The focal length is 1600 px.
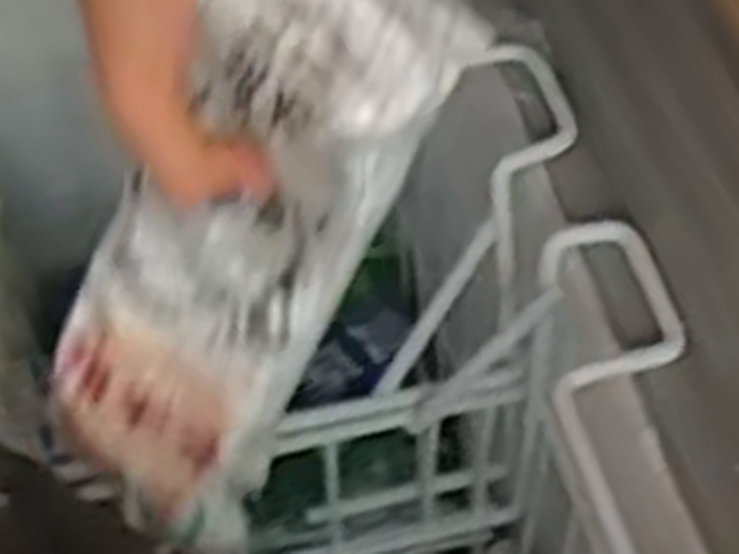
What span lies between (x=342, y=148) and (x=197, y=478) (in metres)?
0.119

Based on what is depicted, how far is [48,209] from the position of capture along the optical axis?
71.2 cm

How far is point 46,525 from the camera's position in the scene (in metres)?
0.413

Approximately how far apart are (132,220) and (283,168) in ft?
0.180

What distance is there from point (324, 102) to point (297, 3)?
2.6 centimetres

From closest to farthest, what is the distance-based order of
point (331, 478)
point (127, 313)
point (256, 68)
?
point (256, 68) < point (127, 313) < point (331, 478)

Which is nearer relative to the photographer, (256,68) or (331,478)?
(256,68)

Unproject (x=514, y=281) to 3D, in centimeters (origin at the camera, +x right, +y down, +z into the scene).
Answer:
(4.8, 0.1, 53.2)

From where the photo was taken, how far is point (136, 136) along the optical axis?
1.276ft

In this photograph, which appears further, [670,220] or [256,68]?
[670,220]

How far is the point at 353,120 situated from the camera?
0.386 m

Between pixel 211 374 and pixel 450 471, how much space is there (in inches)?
6.98

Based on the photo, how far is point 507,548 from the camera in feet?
1.994

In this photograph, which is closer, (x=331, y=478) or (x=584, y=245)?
(x=584, y=245)

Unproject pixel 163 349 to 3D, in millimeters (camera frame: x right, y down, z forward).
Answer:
(-57, 20, 444)

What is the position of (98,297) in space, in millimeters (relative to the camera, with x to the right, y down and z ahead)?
(-76, 6, 451)

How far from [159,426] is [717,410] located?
0.511ft

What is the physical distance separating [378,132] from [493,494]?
251mm

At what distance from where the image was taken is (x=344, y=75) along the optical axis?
15.18 inches

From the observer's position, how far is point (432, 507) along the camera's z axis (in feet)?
1.960

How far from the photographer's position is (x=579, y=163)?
49.5 cm

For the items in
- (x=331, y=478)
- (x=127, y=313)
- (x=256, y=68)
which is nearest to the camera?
(x=256, y=68)

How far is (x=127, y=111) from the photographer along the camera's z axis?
1.270ft
